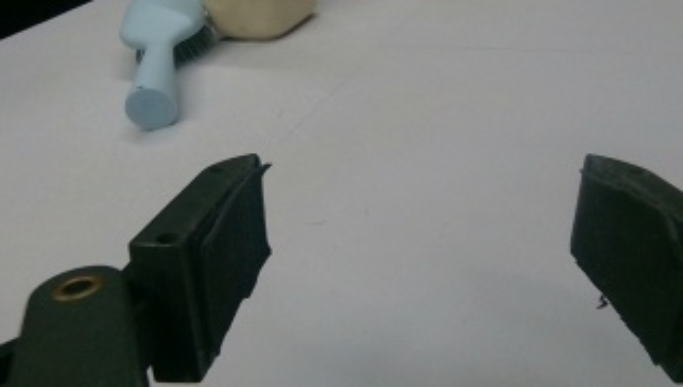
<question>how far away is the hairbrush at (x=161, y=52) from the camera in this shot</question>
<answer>approximately 35 centimetres</answer>
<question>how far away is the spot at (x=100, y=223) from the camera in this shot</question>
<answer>approximately 25 centimetres</answer>
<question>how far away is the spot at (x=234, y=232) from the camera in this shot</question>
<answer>approximately 8 centimetres</answer>
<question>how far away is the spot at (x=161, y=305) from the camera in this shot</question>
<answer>approximately 7 centimetres</answer>
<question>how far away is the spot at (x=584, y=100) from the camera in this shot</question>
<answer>approximately 24 centimetres</answer>
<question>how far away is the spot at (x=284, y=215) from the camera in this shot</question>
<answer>approximately 22 centimetres</answer>
